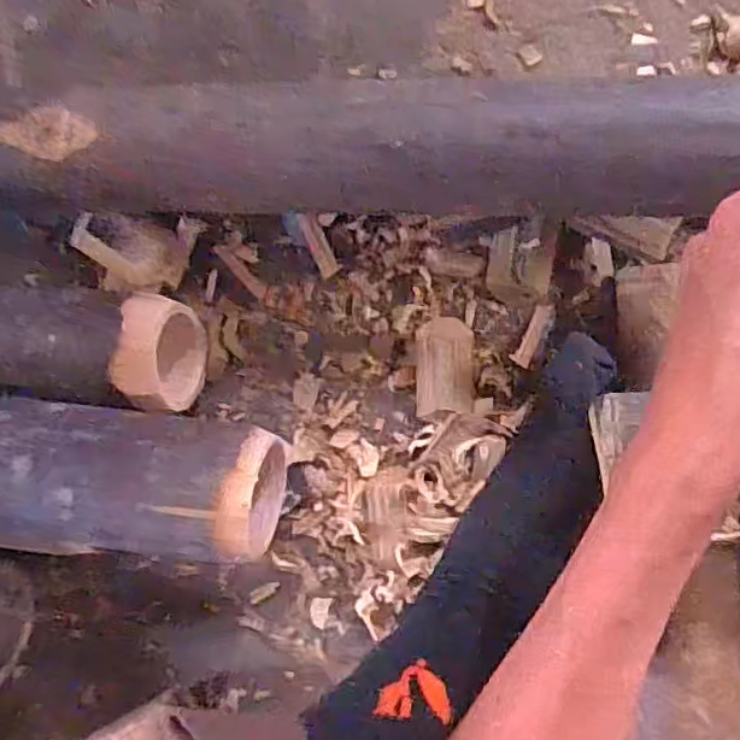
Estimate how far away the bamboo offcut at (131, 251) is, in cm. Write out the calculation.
Opposite edges: (68, 241), (190, 255)
Actual size ≈ 7.9 cm
Size in pixels = √((190 − 68)² + (255 − 241)²) = 123 px
Focal length ≈ 720 px
Depth = focal length × actual size ÷ size in pixels = 720 × 7.9 ÷ 123 = 46.2 cm
